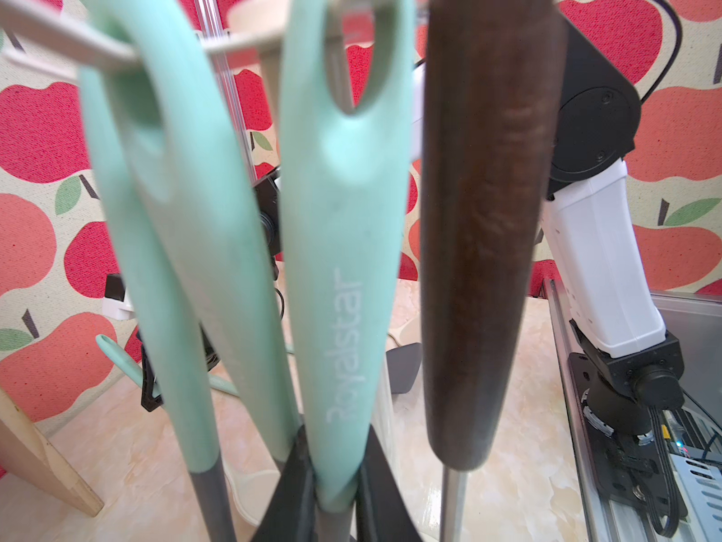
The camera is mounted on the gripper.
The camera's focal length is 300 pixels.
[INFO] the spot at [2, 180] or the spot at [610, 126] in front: spot at [610, 126]
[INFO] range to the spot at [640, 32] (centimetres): 46.3
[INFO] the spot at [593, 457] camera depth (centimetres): 37.7
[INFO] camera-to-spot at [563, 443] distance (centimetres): 40.3
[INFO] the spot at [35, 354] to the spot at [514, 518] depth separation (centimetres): 9.7
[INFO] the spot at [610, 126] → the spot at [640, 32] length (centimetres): 44.9
